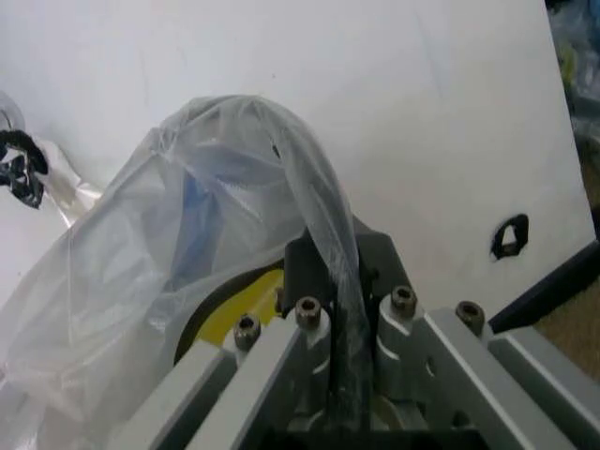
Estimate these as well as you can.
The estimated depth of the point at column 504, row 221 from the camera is 42.1 cm.
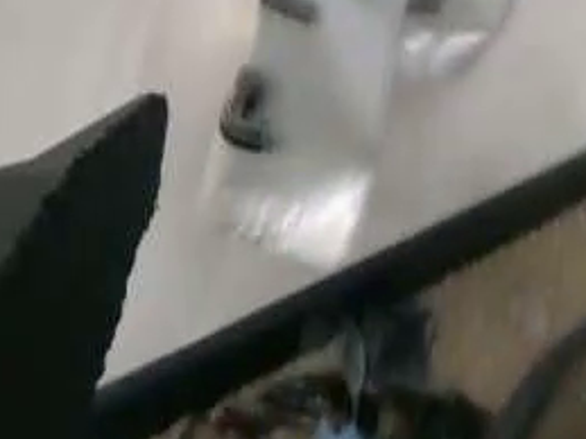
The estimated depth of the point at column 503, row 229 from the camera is 61.9 cm.
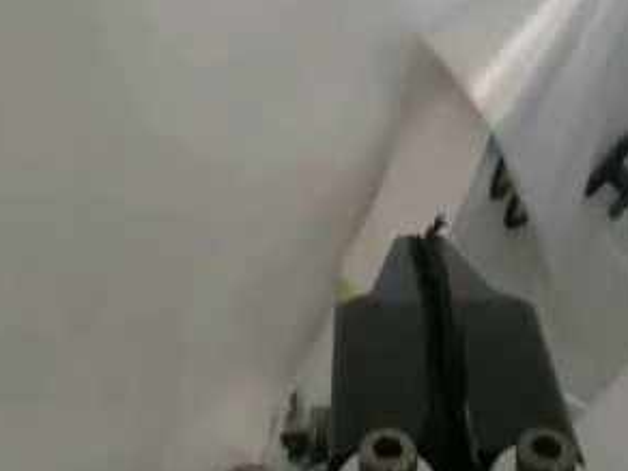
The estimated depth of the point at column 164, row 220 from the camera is 32.5 cm.
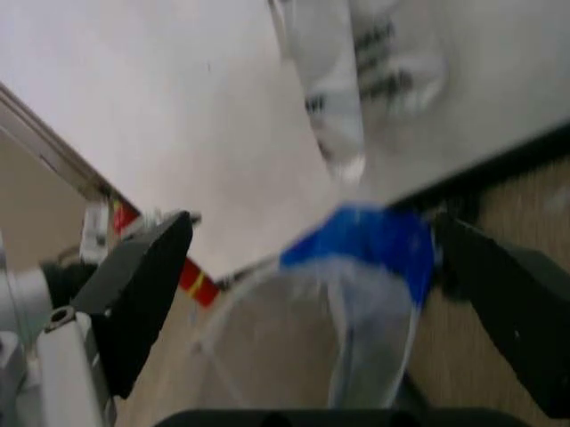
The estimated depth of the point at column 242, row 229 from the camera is 82.8 cm.
